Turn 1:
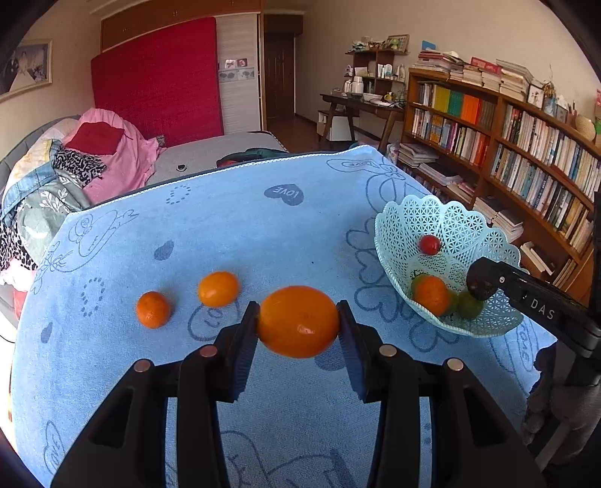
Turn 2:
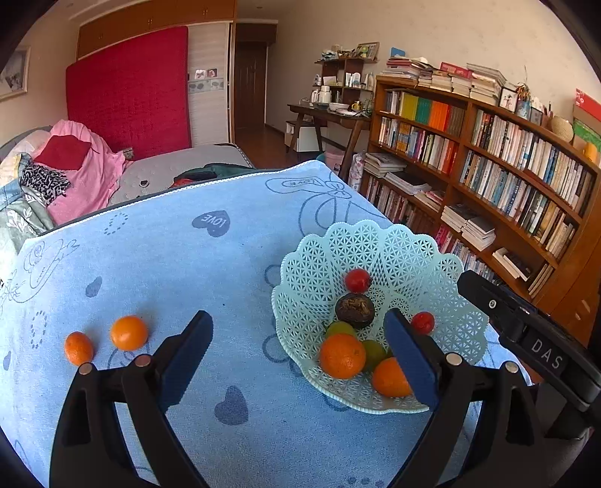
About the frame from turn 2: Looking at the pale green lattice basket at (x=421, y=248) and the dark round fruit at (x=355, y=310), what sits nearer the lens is the dark round fruit.
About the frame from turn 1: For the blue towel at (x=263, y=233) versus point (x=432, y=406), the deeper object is the blue towel at (x=263, y=233).
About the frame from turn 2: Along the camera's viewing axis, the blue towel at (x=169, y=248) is 0.299 m out.
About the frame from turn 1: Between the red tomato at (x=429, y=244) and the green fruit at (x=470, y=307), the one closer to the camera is the green fruit.
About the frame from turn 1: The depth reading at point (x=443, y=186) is 1.343 m.
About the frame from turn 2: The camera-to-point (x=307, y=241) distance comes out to 0.243 m.
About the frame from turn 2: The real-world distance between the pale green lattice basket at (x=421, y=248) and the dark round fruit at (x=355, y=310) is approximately 0.123 m.
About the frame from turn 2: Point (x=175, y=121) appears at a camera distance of 2.239 m.
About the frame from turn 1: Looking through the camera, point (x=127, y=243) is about 0.284 m away.
